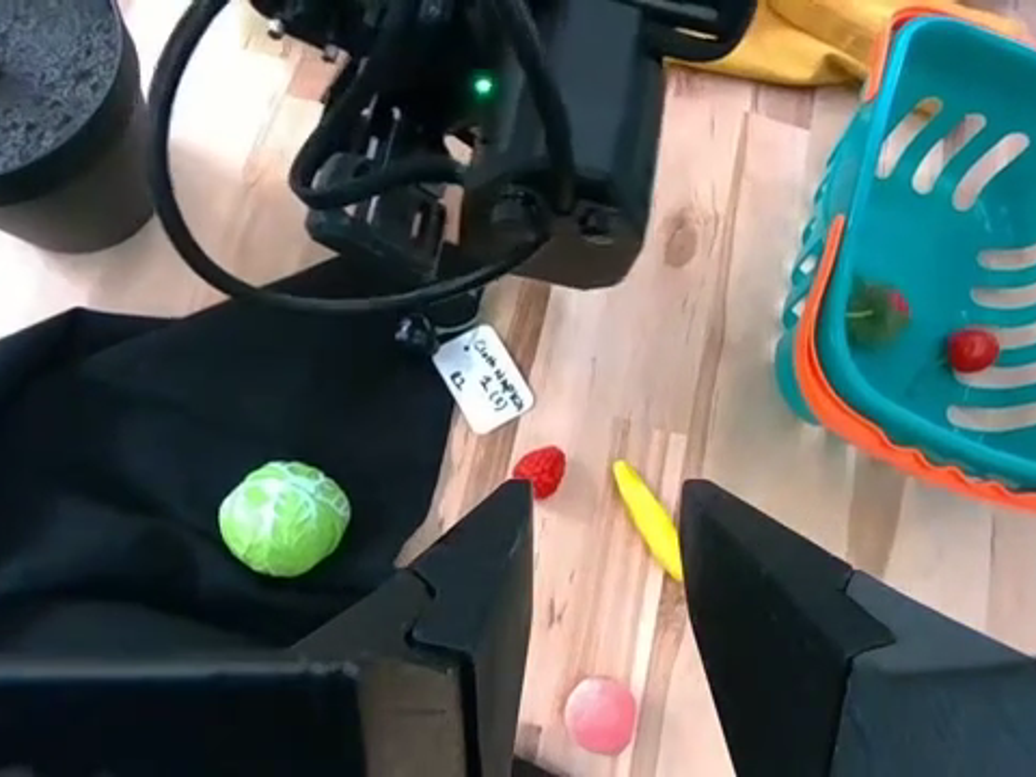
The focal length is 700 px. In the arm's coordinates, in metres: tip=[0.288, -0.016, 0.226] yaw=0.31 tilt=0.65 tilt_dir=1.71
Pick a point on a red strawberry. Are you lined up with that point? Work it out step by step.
Red strawberry: at (538, 462)
Where the gripper would land if lowered straight down: (513, 574)
Offset right in the picture ≈ 0.010 m
Offset up in the picture ≈ 0.052 m
Picture right, in the arm's axes = (cos(yaw), sin(yaw)) = (cos(0.31), sin(0.31)) = (0.952, 0.305)
Picture up, in the arm's axes = (-sin(yaw), cos(yaw)) = (-0.305, 0.952)
Move = offset right · picture right + offset up · picture up = 0.010 · (0.952, 0.305) + 0.052 · (-0.305, 0.952) = (-0.006, 0.053) m
Target = tip + move = (0.288, -0.016) + (-0.006, 0.053) = (0.282, 0.037) m
Distance to move = √((-0.006)² + 0.053²) = 0.053 m
Lined up (within 0.02 m)? 0.053 ≥ 0.02, so no
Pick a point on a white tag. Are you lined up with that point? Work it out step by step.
White tag: at (475, 365)
Where the gripper would land if lowered straight down: (513, 574)
Offset right in the picture ≈ -0.021 m
Offset up in the picture ≈ 0.103 m
Picture right, in the arm's axes = (cos(yaw), sin(yaw)) = (cos(0.31), sin(0.31)) = (0.952, 0.305)
Picture up, in the arm's axes = (-sin(yaw), cos(yaw)) = (-0.305, 0.952)
Move = offset right · picture right + offset up · picture up = -0.021 · (0.952, 0.305) + 0.103 · (-0.305, 0.952) = (-0.051, 0.092) m
Target = tip + move = (0.288, -0.016) + (-0.051, 0.092) = (0.237, 0.076) m
Distance to move = √((-0.051)² + 0.092²) = 0.105 m
Lined up (within 0.02 m)? 0.105 ≥ 0.02, so no
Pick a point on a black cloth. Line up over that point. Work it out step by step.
Black cloth: at (55, 460)
Where the gripper would land if lowered straight down: (513, 574)
Offset right in the picture ≈ -0.205 m
Offset up in the picture ≈ 0.046 m
Picture right, in the arm's axes = (cos(yaw), sin(yaw)) = (cos(0.31), sin(0.31)) = (0.952, 0.305)
Picture up, in the arm's axes = (-sin(yaw), cos(yaw)) = (-0.305, 0.952)
Move = offset right · picture right + offset up · picture up = -0.205 · (0.952, 0.305) + 0.046 · (-0.305, 0.952) = (-0.209, -0.019) m
Target = tip + move = (0.288, -0.016) + (-0.209, -0.019) = (0.079, -0.035) m
Distance to move = √((-0.209)² + (-0.019)²) = 0.210 m
Lined up to begin with (within 0.02 m)? 0.210 ≥ 0.02, so no
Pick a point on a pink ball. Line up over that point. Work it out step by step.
Pink ball: at (601, 709)
Where the gripper would land if lowered straight down: (513, 574)
Offset right in the picture ≈ 0.040 m
Offset up in the picture ≈ -0.060 m
Picture right, in the arm's axes = (cos(yaw), sin(yaw)) = (cos(0.31), sin(0.31)) = (0.952, 0.305)
Picture up, in the arm's axes = (-sin(yaw), cos(yaw)) = (-0.305, 0.952)
Move = offset right · picture right + offset up · picture up = 0.040 · (0.952, 0.305) + (-0.060) · (-0.305, 0.952) = (0.056, -0.045) m
Target = tip + move = (0.288, -0.016) + (0.056, -0.045) = (0.344, -0.061) m
Distance to move = √(0.056² + (-0.045)²) = 0.072 m
Lined up to begin with (within 0.02 m)? 0.072 ≥ 0.02, so no
